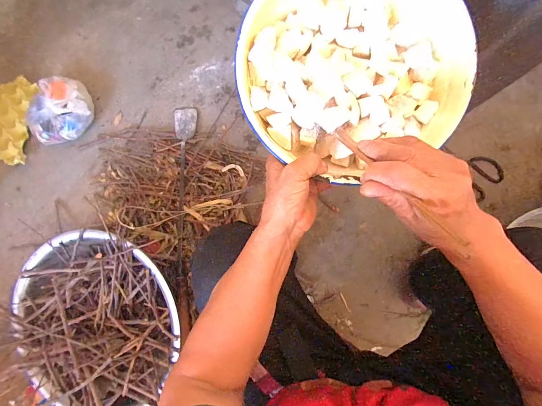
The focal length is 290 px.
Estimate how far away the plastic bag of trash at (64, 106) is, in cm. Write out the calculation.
Edges: (26, 113), (94, 113)
Real span ≈ 19.4 cm
Span in the image = 94 − 26 = 68 px
Distance = focal length × real span ÷ span in the image = 290 × 19.4 ÷ 68 = 82.7 cm
